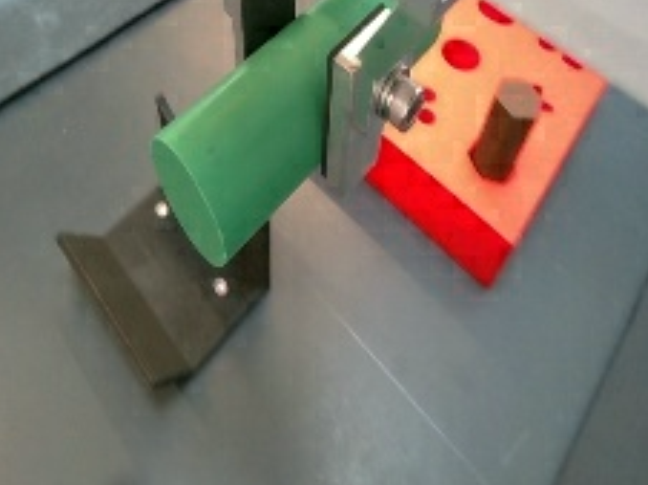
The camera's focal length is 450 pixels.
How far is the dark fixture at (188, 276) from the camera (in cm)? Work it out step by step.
Real size ≈ 11.7 cm
Endpoints: (142, 202), (225, 336)
Size in pixels = √((225 - 142)² + (336 - 202)²) = 158 px
Distance = focal length × real size / size in pixels = 450 × 11.7 / 158 = 33.3 cm
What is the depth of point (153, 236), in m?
0.363
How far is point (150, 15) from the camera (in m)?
0.505
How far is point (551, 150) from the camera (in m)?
0.356
